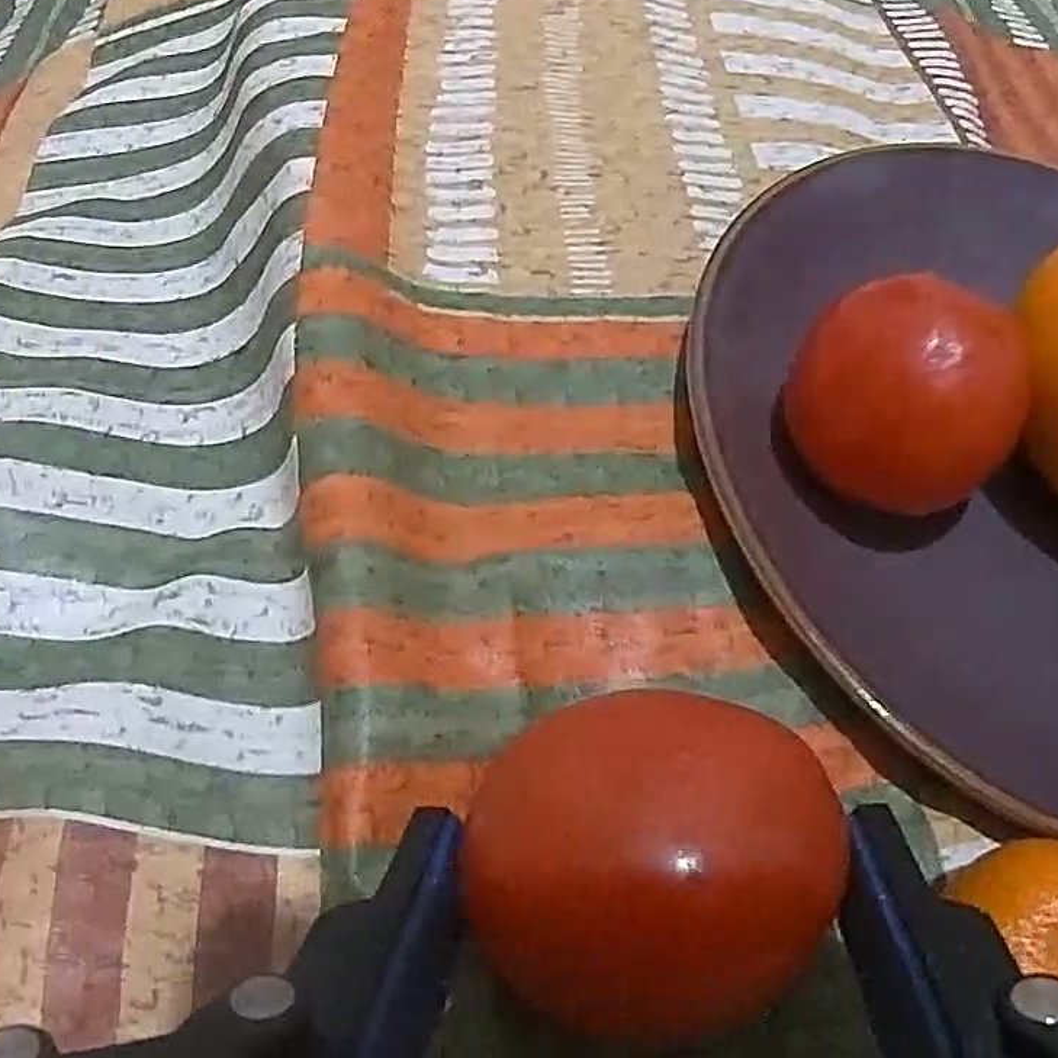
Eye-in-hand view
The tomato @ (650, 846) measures 5 centimetres across.
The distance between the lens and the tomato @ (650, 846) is 10 centimetres.
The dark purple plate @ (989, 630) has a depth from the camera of 16 centimetres.
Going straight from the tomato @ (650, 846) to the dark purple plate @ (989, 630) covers 9 centimetres.
